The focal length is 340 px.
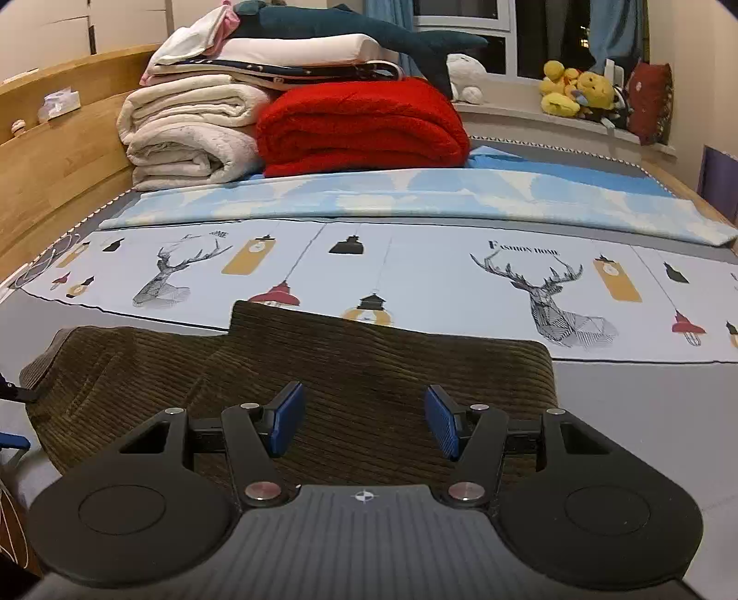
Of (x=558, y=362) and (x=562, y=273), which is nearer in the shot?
(x=558, y=362)

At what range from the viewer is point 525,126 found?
1130 mm

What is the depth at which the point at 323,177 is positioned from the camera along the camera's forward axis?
34.67 inches

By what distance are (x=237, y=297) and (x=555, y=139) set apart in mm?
1327

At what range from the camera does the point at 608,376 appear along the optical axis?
31.6 cm

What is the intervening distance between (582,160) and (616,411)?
1133mm

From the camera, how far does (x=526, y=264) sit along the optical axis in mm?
507

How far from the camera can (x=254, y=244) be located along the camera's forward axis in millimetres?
621

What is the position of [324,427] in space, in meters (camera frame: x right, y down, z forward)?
(-0.035, 0.094, 0.269)

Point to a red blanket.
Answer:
(365, 125)

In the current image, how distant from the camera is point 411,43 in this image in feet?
2.639

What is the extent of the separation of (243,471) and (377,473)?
0.198 m

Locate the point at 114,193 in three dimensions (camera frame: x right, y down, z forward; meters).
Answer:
(-0.976, -0.454, 1.020)

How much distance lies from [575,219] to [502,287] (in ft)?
1.087

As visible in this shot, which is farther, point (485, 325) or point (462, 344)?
point (485, 325)

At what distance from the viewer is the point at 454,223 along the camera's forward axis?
634 mm

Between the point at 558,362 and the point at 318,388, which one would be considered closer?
the point at 318,388

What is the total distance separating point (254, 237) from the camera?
2.112 ft
